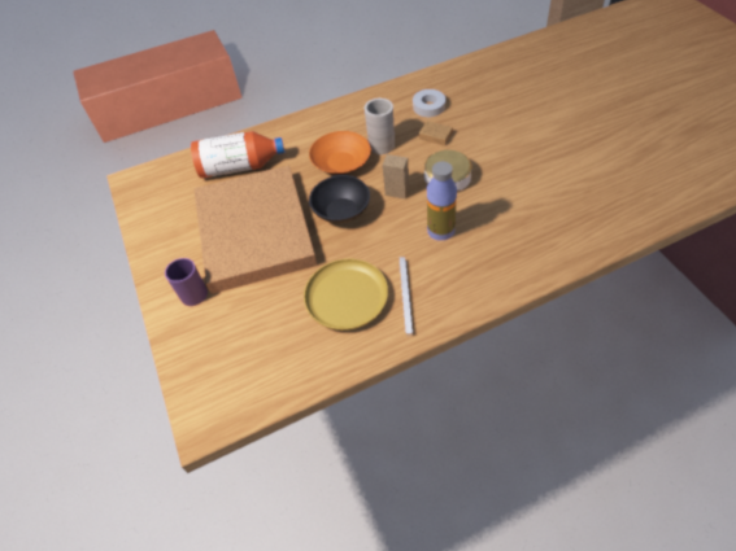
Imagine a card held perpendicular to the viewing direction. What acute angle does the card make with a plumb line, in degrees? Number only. 54
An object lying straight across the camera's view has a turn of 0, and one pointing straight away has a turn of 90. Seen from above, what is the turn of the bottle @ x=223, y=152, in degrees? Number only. 10
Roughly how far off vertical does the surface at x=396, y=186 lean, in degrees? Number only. 0
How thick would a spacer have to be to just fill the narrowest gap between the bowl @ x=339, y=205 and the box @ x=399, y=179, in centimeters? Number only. 3.1
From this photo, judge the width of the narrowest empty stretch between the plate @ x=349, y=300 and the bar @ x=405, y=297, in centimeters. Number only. 2.3
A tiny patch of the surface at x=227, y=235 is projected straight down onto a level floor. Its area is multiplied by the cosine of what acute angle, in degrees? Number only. 0
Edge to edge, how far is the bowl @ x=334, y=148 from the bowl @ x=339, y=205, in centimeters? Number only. 1.9
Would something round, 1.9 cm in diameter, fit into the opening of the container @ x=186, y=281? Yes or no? yes
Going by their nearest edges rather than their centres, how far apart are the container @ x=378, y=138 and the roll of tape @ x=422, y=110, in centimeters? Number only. 9.2
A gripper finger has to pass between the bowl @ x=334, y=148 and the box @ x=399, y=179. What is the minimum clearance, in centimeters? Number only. 5.5
